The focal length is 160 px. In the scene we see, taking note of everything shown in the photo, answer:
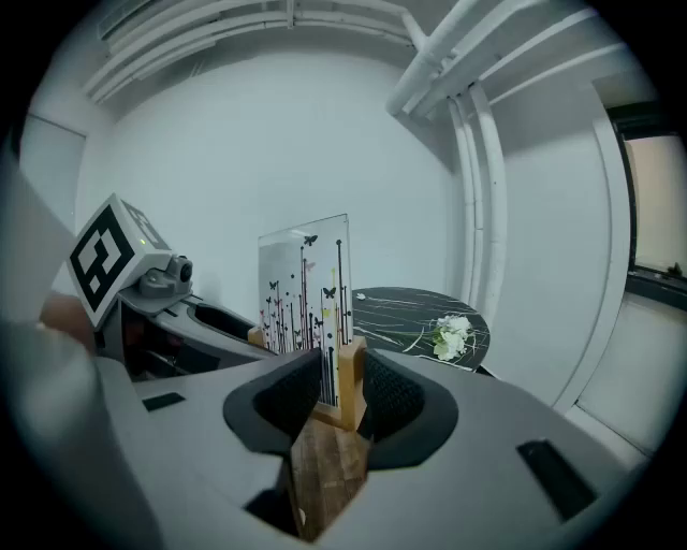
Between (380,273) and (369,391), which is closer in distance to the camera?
(369,391)

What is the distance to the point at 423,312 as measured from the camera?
2.181 ft

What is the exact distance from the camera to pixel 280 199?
0.789 meters

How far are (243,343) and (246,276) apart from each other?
34.14 inches

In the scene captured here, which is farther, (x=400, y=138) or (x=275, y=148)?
(x=400, y=138)

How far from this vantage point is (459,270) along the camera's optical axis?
109.1cm

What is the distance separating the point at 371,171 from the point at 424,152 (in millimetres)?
469

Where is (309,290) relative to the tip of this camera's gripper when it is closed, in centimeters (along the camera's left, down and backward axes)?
(1.9, -4.0, -1.4)

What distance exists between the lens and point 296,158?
78.6 cm

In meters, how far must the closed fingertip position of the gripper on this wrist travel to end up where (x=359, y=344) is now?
0.018

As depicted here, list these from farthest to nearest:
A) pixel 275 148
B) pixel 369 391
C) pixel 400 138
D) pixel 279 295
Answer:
1. pixel 400 138
2. pixel 275 148
3. pixel 279 295
4. pixel 369 391

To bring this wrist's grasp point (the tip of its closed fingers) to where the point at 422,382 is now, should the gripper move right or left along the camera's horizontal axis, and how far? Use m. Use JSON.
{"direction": "right", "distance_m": 0.043}

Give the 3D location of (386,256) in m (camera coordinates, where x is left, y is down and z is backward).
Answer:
(-0.283, -0.114, -1.048)

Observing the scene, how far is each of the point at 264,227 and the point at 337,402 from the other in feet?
2.815

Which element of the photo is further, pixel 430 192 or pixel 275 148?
pixel 430 192

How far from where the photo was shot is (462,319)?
0.436 meters

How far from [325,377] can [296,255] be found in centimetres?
9.7

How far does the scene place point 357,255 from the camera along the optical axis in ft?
3.326

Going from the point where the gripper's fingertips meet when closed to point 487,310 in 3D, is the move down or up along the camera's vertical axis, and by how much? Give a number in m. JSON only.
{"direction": "down", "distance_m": 0.154}

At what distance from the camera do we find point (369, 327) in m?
0.592

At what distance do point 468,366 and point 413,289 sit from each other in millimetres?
664

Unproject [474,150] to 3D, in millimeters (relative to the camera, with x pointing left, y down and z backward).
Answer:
(-724, -679, -620)

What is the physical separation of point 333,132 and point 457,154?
92.0cm

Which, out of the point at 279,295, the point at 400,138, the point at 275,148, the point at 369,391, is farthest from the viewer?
the point at 400,138

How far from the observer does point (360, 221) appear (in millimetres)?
972

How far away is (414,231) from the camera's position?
1.046 m

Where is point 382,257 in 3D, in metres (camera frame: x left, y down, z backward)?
(-0.253, -0.107, -1.044)
